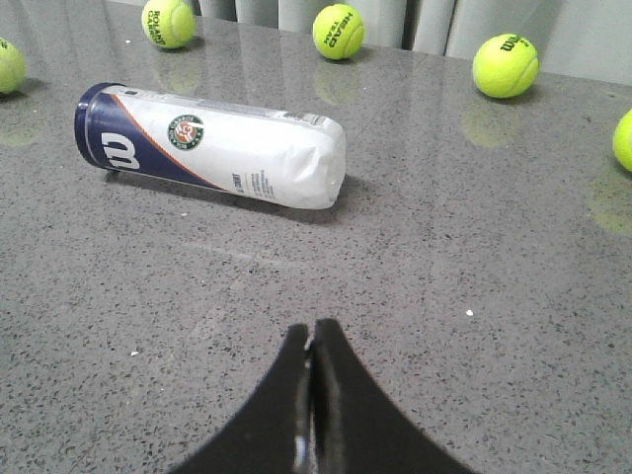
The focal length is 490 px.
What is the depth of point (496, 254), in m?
0.36
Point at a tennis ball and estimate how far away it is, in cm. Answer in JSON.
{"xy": [506, 66], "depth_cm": 51.0}
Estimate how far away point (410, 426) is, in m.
0.07
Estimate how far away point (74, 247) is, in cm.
36.4
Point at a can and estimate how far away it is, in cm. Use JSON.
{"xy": [281, 157], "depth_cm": 35.2}
